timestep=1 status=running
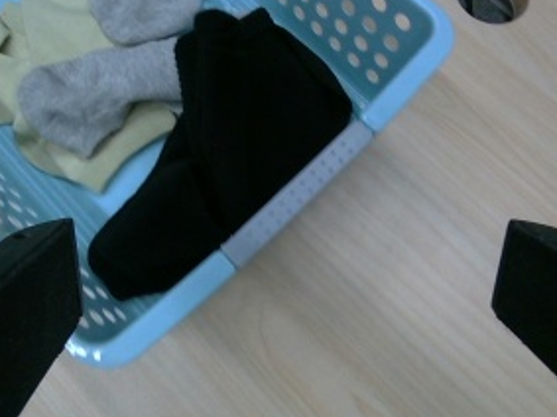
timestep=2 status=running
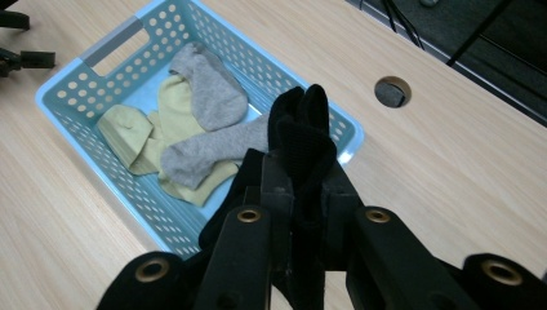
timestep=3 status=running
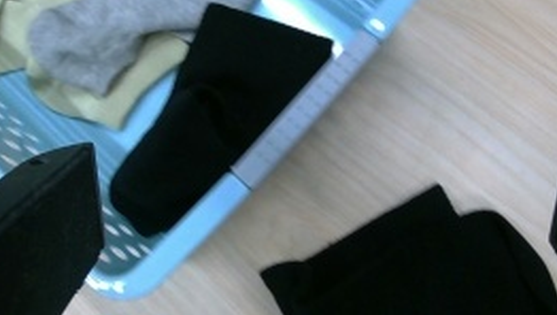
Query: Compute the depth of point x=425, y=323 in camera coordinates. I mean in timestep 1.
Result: 24.5 cm from the camera.
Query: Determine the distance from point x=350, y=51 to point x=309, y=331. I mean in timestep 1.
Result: The distance is about 16.1 cm.
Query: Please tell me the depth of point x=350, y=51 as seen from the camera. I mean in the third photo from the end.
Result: Approximately 25.0 cm.
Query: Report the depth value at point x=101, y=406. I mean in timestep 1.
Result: I'd estimate 22.2 cm.
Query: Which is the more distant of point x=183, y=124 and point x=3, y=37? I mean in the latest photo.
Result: point x=3, y=37
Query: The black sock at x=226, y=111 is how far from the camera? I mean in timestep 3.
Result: About 20.3 cm.
